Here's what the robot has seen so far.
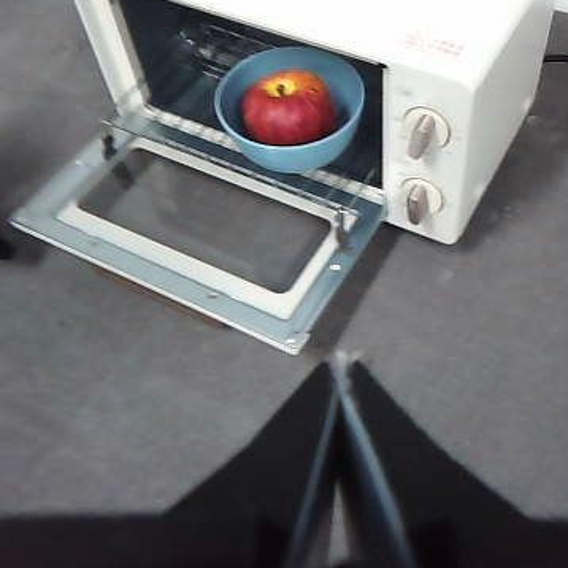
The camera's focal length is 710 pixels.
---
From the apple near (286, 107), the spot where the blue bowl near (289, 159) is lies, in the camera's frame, 0.1 centimetres right, 3.9 centimetres down and 1.6 centimetres forward.
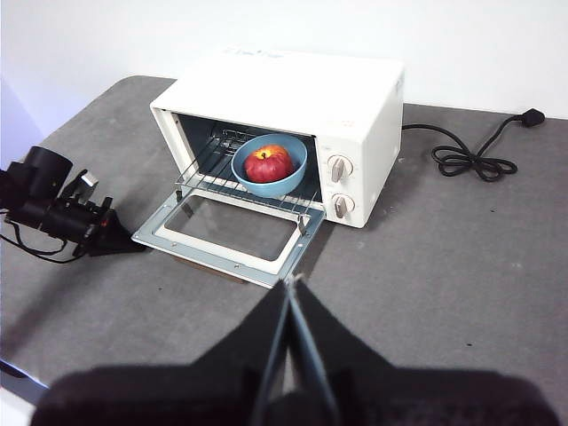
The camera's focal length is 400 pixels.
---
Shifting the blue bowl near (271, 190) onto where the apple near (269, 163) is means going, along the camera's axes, 0.2 centimetres left, 3.9 centimetres up and 1.3 centimetres back.
